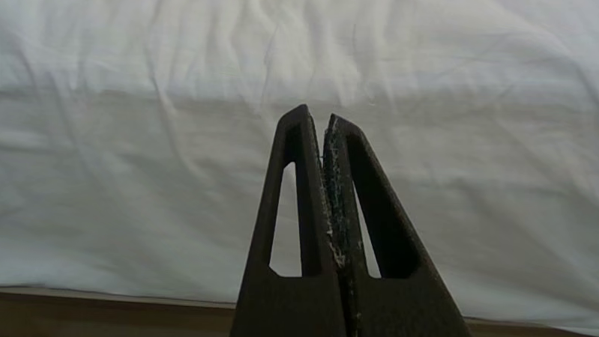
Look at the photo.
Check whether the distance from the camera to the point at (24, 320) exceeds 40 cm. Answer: yes
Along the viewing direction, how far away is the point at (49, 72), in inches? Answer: The point at (49, 72) is at a depth of 13.0 in.
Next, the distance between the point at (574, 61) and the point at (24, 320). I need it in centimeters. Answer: The point at (24, 320) lies at a distance from the point at (574, 61) of about 80.7 cm.
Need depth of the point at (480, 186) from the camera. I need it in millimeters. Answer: Seen from the camera, the point at (480, 186) lies at a depth of 338 mm.
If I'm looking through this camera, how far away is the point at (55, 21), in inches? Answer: The point at (55, 21) lies at roughly 13.3 in from the camera.
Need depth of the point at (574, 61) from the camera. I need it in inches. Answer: In camera coordinates, the point at (574, 61) has a depth of 12.1 in.
